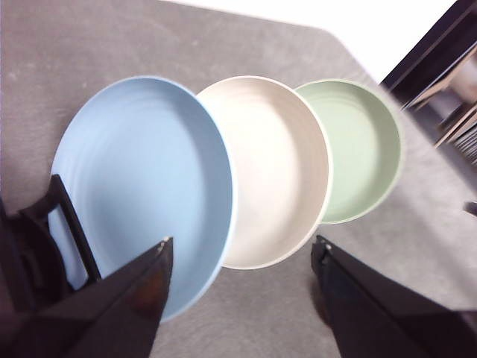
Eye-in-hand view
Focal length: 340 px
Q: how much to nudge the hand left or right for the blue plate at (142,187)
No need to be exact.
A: 9 centimetres to the left
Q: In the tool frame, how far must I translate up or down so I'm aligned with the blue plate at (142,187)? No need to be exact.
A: 4 centimetres down
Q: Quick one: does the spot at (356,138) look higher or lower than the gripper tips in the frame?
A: higher
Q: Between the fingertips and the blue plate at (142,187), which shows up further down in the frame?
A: the fingertips
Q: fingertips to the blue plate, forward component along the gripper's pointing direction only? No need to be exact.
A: 17 centimetres
